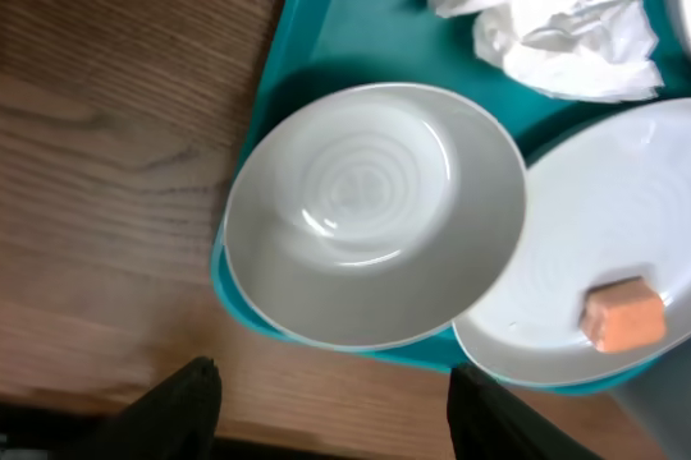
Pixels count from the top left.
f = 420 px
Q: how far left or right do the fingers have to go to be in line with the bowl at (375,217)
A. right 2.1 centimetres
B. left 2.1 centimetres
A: A
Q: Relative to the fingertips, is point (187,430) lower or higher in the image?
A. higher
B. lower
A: B
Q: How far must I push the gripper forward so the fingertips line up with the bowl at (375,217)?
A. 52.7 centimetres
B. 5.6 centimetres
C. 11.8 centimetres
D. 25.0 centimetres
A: C
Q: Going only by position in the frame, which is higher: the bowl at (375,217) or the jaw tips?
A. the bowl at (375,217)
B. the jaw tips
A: A
